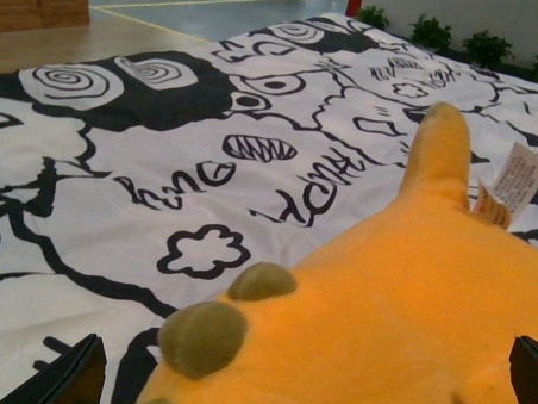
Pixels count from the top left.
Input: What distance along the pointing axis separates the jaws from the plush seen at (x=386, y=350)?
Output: 26 mm.
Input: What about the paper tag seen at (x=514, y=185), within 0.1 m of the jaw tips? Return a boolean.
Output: False
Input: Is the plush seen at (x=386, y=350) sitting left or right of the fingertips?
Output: Right.
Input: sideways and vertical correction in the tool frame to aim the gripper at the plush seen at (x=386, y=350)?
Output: 26 mm right / 22 mm down.
